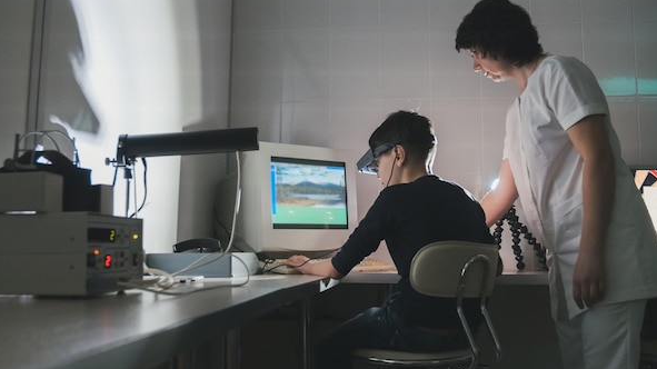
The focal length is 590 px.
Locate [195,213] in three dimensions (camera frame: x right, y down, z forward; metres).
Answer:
(-0.52, 0.11, 2.30)

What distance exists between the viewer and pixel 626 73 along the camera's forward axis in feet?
8.99

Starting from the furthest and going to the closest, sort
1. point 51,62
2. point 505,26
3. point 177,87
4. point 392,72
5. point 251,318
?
point 392,72, point 177,87, point 505,26, point 51,62, point 251,318

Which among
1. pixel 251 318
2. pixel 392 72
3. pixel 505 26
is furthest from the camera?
pixel 392 72

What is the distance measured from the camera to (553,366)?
2637mm

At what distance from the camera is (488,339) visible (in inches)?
104

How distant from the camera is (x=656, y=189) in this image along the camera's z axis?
8.07ft

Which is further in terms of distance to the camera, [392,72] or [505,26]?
[392,72]

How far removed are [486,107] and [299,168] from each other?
3.28 feet

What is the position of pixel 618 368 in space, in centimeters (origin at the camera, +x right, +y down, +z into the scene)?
(67, 43, 138)

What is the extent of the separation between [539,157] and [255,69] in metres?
1.71

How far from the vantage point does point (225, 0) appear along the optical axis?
2802 mm

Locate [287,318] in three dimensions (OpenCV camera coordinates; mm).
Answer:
(-188, 612, 2702)

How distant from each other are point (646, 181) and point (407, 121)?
51.8 inches

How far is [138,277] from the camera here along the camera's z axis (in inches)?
43.2

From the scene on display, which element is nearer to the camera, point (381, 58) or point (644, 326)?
point (644, 326)

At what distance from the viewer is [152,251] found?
6.16 feet

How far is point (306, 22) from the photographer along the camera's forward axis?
289 centimetres

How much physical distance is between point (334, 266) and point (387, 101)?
4.48 feet

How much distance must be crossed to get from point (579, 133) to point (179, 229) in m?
1.37

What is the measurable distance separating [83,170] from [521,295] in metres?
2.15

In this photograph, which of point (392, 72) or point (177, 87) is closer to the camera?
point (177, 87)

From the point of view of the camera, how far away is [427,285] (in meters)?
1.50
